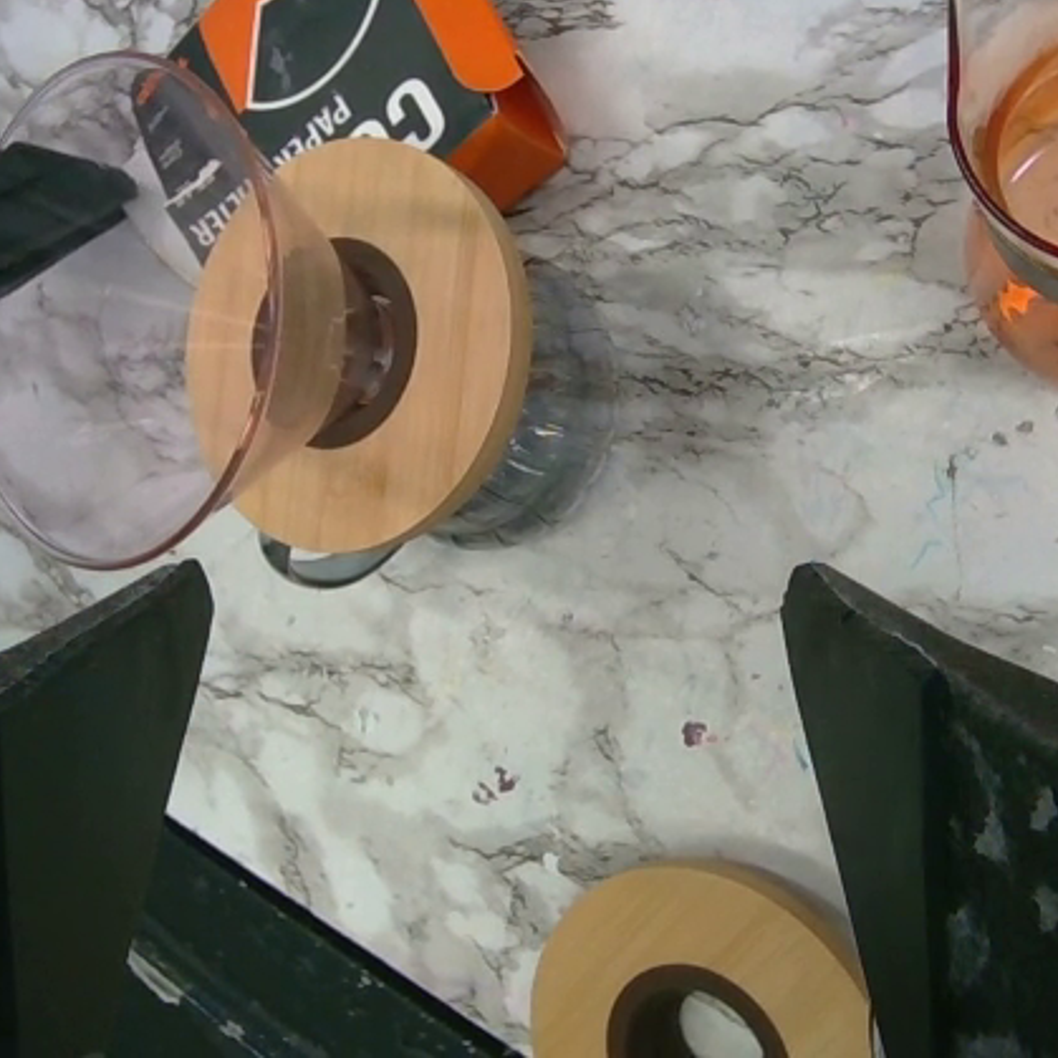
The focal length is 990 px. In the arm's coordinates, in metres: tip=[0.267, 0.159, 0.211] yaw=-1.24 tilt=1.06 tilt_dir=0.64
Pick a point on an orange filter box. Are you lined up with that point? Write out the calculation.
Orange filter box: at (357, 29)
Where the gripper would land if lowered straight down: (819, 574)
Error right in the picture ≈ -0.138 m
Error up in the picture ≈ 0.198 m
Picture right, in the arm's axes = (cos(yaw), sin(yaw)) = (cos(-1.24), sin(-1.24)) = (0.325, -0.946)
Picture up, in the arm's axes = (-sin(yaw), cos(yaw)) = (0.946, 0.325)
Move = error right × picture right + error up × picture up = -0.138 × (0.325, -0.946) + 0.198 × (0.946, 0.325) = (0.142, 0.195) m
Target = tip + move = (0.267, 0.159) + (0.142, 0.195) = (0.409, 0.354) m
Length of the move = √(0.142² + 0.195²) = 0.241 m
Lined up (within 0.02 m)? 0.241 ≥ 0.02, so no
